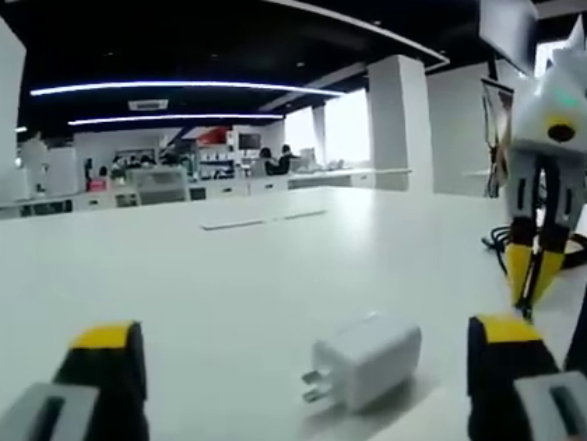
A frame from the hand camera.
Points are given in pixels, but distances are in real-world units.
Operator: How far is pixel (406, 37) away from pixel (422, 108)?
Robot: 126.1cm
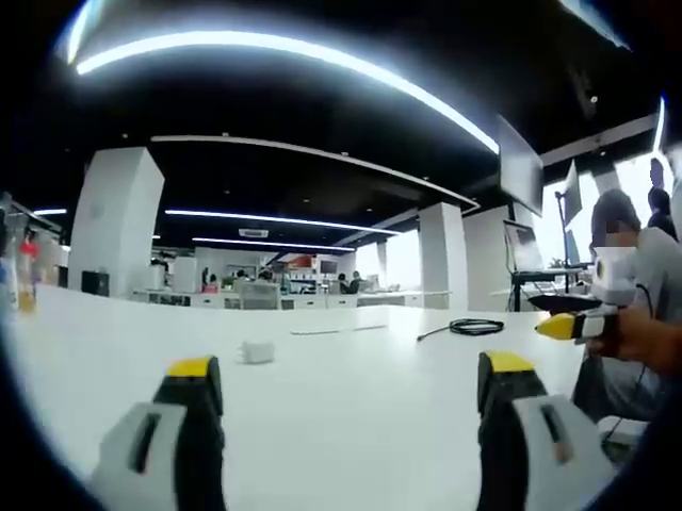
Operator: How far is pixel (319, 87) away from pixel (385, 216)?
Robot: 388.7cm
